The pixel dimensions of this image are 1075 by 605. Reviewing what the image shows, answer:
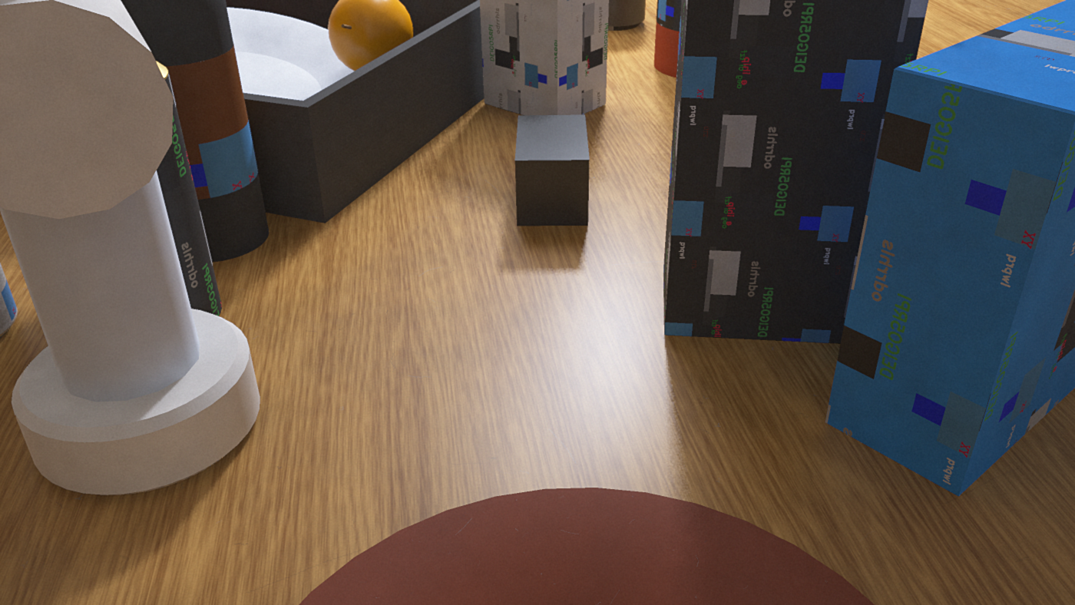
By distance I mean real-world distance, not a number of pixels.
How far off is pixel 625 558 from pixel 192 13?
1.125 ft

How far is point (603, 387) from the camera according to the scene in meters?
0.426

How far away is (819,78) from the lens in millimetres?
385

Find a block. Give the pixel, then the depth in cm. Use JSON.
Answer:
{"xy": [552, 170], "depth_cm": 54.6}

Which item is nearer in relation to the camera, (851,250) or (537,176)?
(851,250)

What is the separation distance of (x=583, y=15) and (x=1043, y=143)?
445mm

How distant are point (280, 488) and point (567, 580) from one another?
0.127m

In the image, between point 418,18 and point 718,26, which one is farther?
point 418,18

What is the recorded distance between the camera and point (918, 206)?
1.084 feet

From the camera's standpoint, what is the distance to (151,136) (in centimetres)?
31.2

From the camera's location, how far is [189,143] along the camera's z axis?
494 mm

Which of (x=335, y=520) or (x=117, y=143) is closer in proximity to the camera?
(x=117, y=143)

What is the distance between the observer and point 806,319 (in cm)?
44.7

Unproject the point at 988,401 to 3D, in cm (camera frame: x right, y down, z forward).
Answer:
(16.5, 3.6, 33.7)

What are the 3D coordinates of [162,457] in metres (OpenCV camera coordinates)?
(-0.147, 0.061, 0.362)

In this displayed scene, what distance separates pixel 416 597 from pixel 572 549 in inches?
2.26

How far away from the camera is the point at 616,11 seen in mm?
910

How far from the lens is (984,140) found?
0.304 metres
